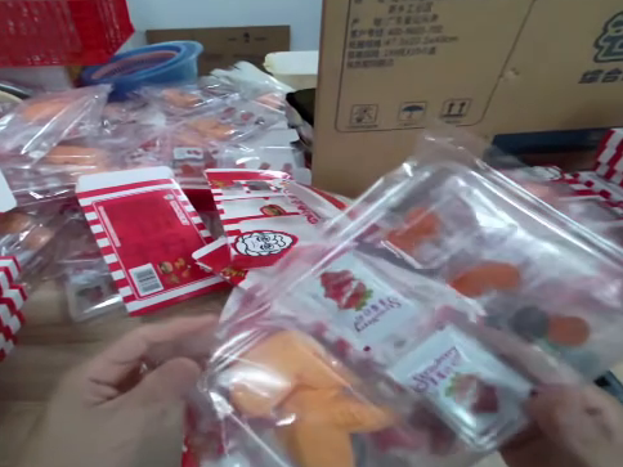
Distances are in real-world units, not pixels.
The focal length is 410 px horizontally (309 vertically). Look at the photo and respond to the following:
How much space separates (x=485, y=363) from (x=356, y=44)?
390 mm

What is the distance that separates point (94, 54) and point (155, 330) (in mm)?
792

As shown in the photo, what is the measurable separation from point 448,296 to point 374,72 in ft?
1.184

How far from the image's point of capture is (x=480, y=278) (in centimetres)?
20.1

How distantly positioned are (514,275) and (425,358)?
0.063m

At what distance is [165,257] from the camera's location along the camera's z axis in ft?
1.499

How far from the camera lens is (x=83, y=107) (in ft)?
1.743

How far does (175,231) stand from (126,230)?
0.057 meters

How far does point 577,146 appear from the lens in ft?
1.957

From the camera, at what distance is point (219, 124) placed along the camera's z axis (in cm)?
67.5

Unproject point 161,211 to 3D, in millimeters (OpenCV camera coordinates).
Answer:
(-184, -35, 474)

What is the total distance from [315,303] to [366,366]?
41 mm

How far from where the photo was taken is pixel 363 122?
0.493 m

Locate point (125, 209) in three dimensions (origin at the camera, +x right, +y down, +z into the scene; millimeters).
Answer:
(-224, -37, 458)

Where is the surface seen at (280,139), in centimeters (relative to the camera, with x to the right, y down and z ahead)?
(-5.7, -22.9, 71.9)

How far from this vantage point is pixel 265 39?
1761mm

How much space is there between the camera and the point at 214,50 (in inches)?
71.52

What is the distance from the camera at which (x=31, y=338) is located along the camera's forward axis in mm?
420
